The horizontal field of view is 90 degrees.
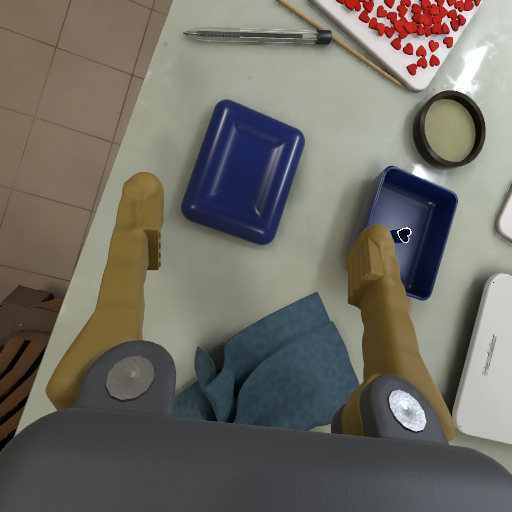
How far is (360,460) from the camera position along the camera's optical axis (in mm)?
41

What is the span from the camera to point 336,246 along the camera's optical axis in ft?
0.826

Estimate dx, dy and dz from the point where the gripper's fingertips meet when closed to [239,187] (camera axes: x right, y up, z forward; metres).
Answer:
(-0.018, 0.042, 0.088)

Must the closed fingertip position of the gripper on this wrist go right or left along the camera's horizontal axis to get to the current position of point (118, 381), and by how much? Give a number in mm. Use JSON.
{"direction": "left", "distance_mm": 32}

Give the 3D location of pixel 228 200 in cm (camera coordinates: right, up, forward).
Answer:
(-2.4, 4.8, 22.1)

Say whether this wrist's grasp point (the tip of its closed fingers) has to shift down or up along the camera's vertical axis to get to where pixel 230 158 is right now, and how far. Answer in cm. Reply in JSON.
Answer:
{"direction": "up", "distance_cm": 6.7}

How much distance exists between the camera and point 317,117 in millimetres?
248

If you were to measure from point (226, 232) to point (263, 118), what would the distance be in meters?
0.106

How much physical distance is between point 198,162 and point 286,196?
0.274 feet

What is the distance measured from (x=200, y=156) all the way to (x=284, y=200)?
8.3 cm

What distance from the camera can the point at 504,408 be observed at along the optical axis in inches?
10.35

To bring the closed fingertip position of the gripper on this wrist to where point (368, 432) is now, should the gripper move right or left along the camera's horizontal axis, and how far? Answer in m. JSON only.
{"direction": "right", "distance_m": 0.022}

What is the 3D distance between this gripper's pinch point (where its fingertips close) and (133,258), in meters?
0.071

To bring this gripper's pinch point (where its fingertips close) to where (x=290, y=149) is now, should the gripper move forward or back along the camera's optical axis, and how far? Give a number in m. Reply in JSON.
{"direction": "forward", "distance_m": 0.093}

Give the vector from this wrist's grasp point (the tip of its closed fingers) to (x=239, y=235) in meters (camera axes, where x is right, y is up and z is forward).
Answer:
(-0.019, 0.001, 0.093)

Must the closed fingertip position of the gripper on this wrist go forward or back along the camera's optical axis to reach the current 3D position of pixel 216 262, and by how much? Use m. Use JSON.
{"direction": "forward", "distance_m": 0.098}

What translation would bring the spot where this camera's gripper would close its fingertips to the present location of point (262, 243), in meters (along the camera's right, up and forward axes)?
(0.002, -0.006, 0.097)

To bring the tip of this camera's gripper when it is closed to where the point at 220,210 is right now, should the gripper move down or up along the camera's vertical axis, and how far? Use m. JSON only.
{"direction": "up", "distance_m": 0.021}

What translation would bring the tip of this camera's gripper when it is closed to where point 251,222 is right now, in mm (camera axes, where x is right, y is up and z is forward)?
(-8, 12, 87)

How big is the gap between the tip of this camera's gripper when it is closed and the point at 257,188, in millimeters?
100
